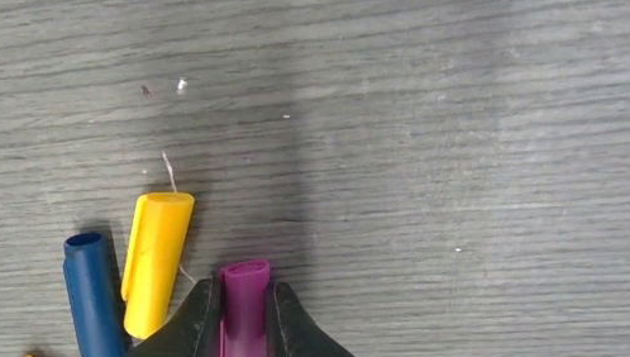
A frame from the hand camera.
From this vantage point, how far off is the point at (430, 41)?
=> about 13.1 cm
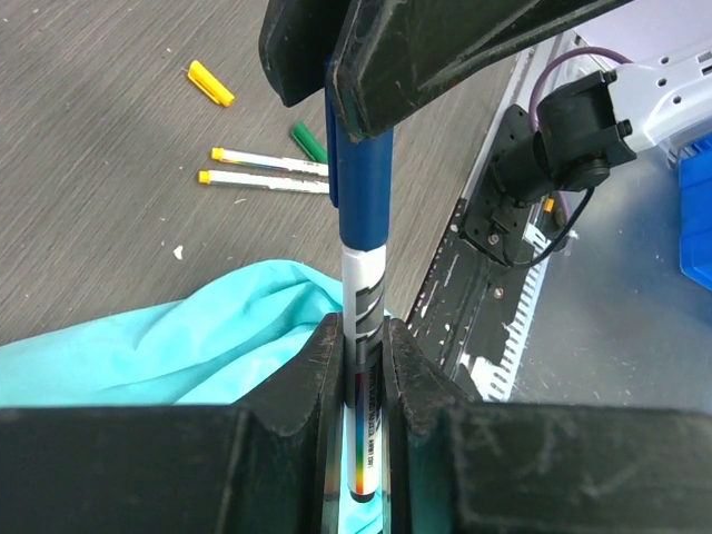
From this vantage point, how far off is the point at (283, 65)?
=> about 8.4 cm
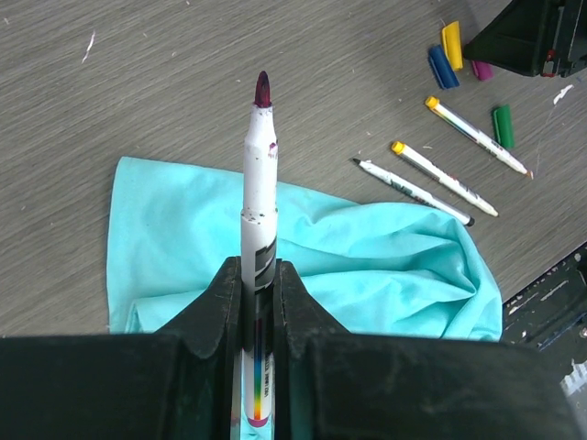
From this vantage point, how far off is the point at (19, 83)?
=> about 26.5 cm
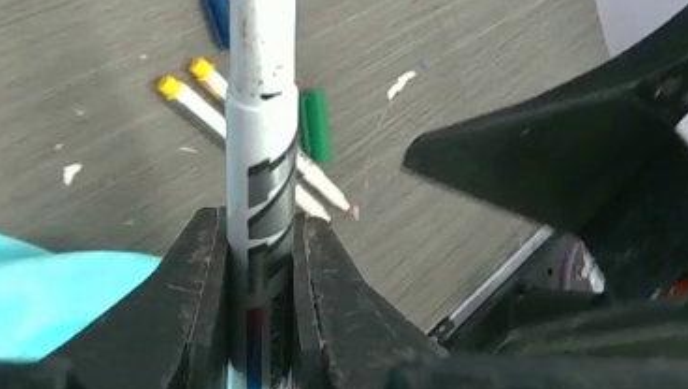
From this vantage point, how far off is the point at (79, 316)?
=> about 32.3 cm
